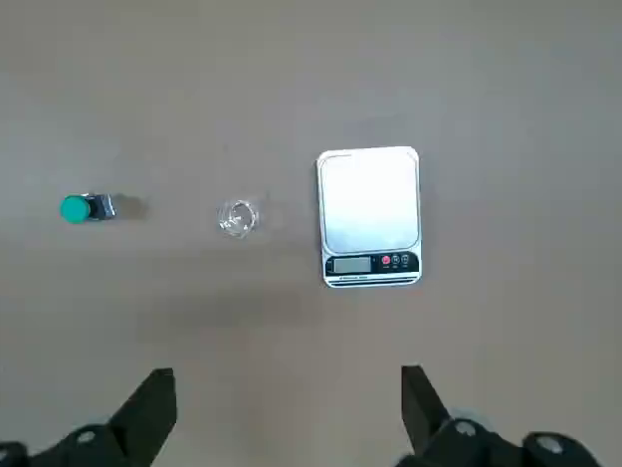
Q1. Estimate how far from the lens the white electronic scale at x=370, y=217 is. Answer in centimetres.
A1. 56.0 centimetres

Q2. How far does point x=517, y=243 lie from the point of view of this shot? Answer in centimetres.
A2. 58.7 centimetres

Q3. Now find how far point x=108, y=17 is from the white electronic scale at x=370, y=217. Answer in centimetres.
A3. 48.4 centimetres

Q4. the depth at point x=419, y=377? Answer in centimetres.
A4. 12.9 centimetres

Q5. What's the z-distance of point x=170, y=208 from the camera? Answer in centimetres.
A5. 59.5 centimetres

